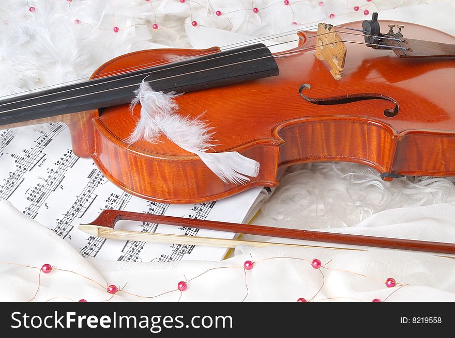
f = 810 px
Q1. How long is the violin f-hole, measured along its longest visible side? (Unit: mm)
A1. 66 mm.

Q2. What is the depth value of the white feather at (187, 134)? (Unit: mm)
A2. 501 mm.

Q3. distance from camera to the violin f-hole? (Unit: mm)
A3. 535 mm.

